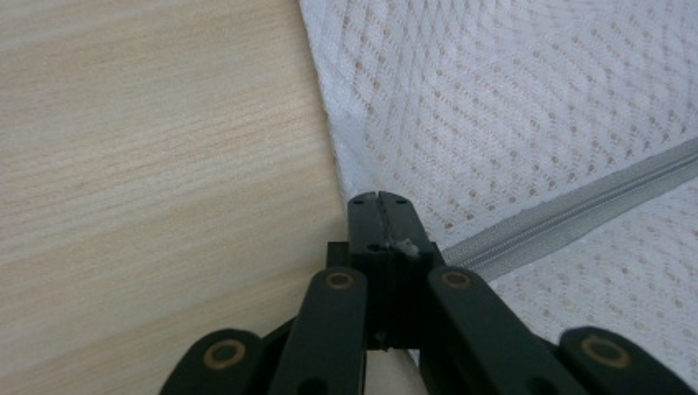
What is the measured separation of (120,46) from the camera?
11.3 centimetres

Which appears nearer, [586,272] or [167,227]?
[167,227]

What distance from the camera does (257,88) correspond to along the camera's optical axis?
120mm

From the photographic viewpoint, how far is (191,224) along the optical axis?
0.112 meters

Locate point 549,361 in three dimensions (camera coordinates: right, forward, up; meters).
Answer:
(0.029, 0.052, -0.024)

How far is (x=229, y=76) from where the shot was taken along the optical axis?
119 millimetres

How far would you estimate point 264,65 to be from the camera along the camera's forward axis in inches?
4.79

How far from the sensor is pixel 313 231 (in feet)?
0.396

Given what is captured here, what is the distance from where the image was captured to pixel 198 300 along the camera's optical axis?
11.1 cm

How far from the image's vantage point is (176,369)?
55mm

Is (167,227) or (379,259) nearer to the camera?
(379,259)

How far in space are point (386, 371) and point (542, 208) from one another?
85 mm

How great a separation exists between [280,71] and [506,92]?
0.088m

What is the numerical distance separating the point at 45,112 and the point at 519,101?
16.4cm

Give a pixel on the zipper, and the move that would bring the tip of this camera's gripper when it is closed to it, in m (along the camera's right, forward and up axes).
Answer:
(577, 216), offset (0.083, 0.031, 0.000)

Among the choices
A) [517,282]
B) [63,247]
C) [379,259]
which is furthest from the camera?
[517,282]

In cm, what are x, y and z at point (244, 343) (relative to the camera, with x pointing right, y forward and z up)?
(-1.8, 6.0, -2.5)

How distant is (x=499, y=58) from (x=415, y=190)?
0.216ft
